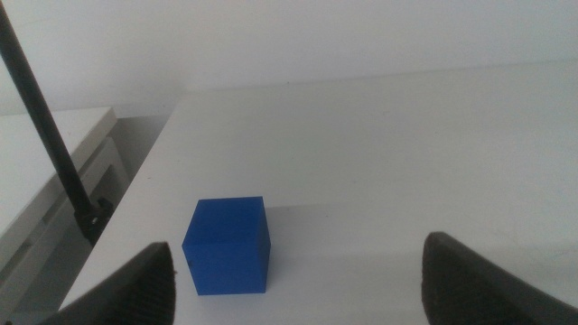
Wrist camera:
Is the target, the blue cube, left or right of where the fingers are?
Left
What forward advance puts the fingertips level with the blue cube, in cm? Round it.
Approximately 12 cm
